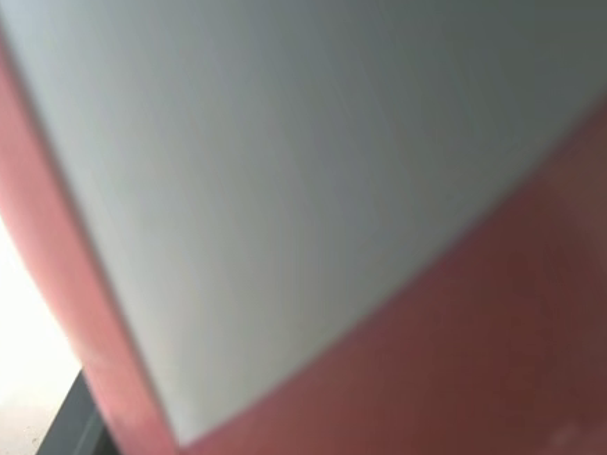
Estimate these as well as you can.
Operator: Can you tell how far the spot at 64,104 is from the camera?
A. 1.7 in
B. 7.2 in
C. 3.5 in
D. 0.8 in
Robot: A. 1.7 in
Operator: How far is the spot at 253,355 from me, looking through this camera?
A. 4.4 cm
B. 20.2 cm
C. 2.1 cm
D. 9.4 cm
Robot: A. 4.4 cm
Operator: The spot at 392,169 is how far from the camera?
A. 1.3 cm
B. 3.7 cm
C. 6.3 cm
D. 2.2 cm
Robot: B. 3.7 cm
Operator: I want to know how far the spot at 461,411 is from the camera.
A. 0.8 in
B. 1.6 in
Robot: B. 1.6 in
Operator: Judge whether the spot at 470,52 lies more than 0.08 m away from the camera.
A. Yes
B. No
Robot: B. No
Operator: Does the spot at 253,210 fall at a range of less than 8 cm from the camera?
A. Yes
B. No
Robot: A. Yes
